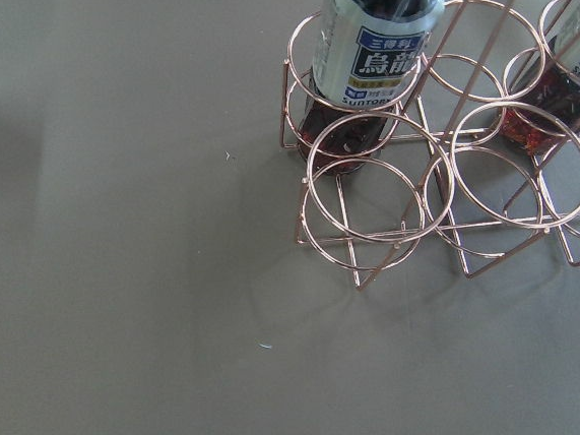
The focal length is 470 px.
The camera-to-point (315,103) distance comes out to 12.9 in.
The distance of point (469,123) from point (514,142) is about 1.7 in.
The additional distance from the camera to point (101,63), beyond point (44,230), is 2.5 in.
